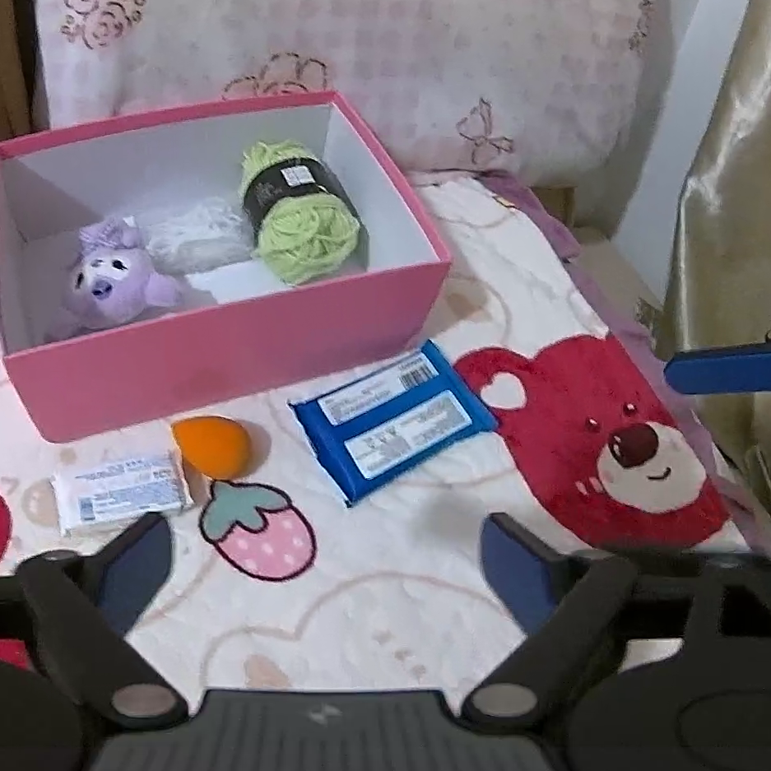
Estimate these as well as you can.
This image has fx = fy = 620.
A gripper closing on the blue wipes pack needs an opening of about 74 mm.
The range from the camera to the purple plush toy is 417 mm.
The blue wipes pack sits 417 mm from the camera.
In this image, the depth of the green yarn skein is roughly 435 mm.
